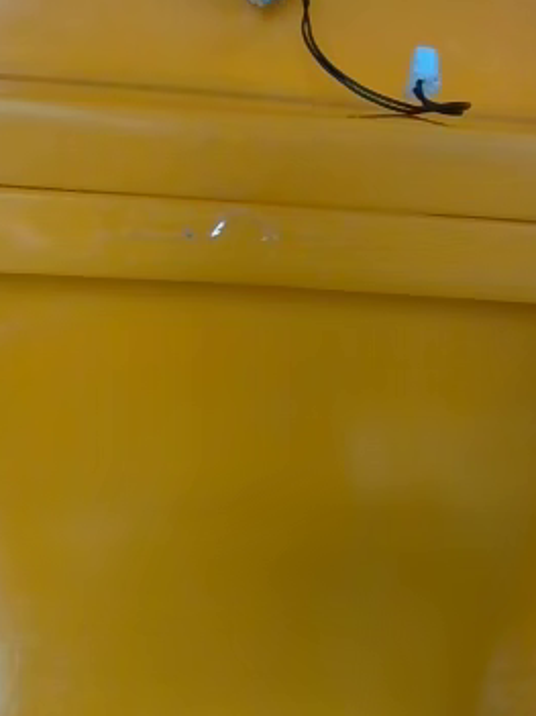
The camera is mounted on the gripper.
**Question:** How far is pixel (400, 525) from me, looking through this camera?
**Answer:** 25.0 cm

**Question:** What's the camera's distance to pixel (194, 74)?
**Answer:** 20.3 cm

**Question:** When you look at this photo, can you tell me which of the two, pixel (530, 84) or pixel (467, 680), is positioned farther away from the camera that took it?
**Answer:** pixel (467, 680)

